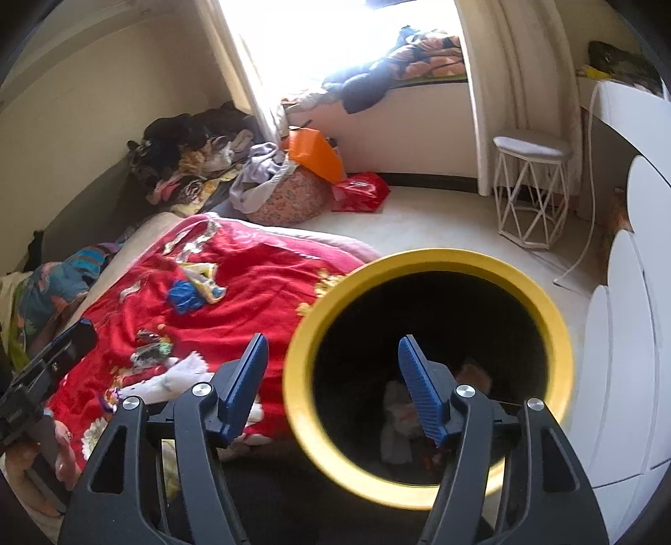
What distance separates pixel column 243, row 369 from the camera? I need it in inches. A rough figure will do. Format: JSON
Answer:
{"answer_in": 4}
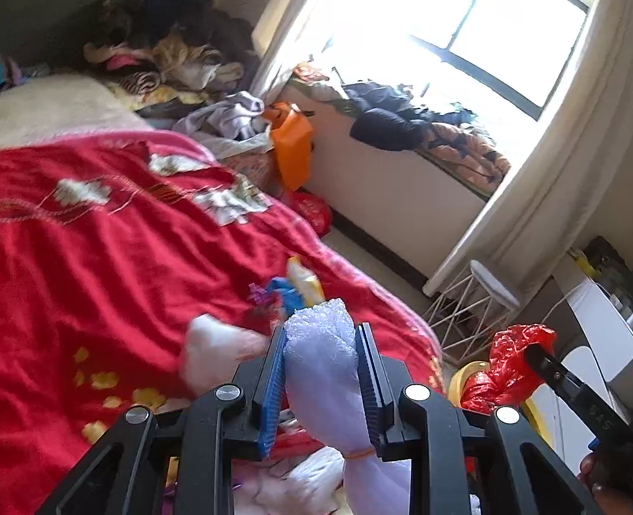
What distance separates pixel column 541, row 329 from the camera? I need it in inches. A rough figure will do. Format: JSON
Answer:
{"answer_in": 8}
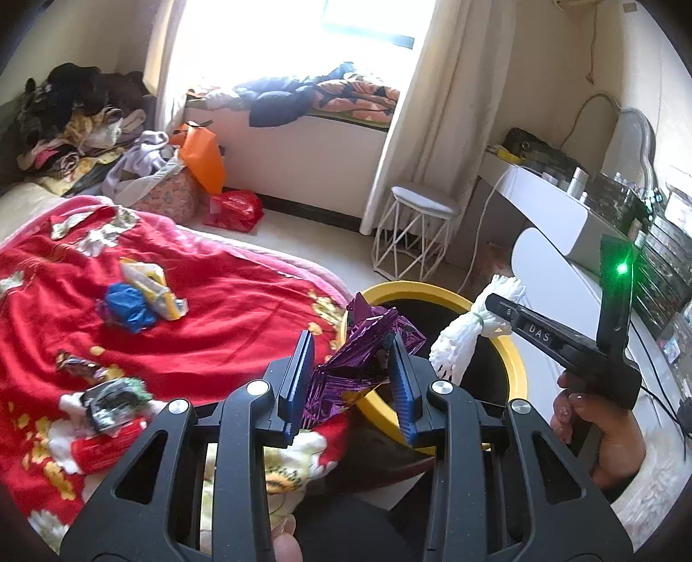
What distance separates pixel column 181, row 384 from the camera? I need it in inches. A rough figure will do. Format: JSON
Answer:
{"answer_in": 8}
